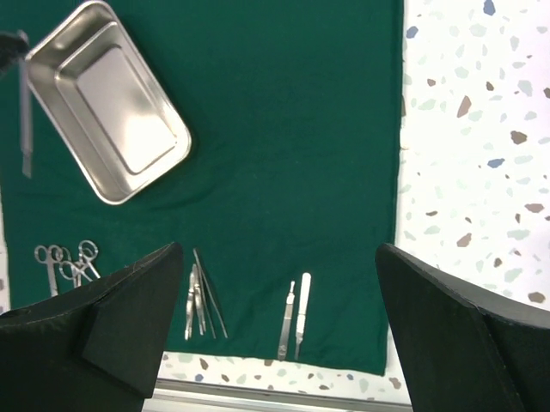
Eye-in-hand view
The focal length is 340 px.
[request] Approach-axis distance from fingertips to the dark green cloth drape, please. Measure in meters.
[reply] Close to 0.33 metres.
